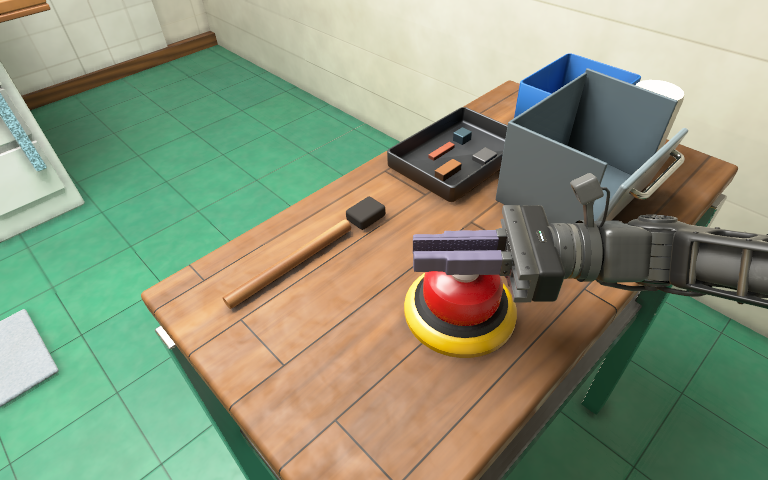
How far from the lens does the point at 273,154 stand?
7.848ft

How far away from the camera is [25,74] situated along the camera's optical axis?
106.91 inches

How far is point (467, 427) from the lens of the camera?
0.545 m

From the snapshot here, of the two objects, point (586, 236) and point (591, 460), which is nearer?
point (586, 236)

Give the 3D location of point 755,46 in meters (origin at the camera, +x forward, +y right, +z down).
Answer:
(1.201, 0.915, -0.476)

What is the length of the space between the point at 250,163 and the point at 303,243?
5.586 ft

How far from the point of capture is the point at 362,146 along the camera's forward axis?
2417mm

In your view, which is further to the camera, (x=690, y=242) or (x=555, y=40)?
(x=555, y=40)

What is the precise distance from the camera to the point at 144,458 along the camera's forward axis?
135.0 centimetres

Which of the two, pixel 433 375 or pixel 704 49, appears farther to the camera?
pixel 704 49

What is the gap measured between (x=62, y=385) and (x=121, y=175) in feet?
3.672

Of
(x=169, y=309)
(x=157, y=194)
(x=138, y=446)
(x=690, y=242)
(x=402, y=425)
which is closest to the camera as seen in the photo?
(x=690, y=242)

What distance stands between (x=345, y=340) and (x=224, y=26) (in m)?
3.117

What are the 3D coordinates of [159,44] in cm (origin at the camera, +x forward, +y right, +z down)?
(313.3, -144.2, -125.6)

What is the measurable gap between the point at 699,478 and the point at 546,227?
1.149 meters

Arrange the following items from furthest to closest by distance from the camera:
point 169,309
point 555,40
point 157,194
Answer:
point 157,194 → point 555,40 → point 169,309

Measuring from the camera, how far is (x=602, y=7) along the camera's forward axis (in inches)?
55.71

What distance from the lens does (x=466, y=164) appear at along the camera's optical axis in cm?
89.3

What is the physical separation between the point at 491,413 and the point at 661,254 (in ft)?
0.834

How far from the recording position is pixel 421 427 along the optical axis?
547mm

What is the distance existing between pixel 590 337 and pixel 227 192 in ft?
6.130

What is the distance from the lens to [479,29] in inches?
69.27

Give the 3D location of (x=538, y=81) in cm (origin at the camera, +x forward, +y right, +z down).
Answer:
(98.1, 31.1, -31.9)
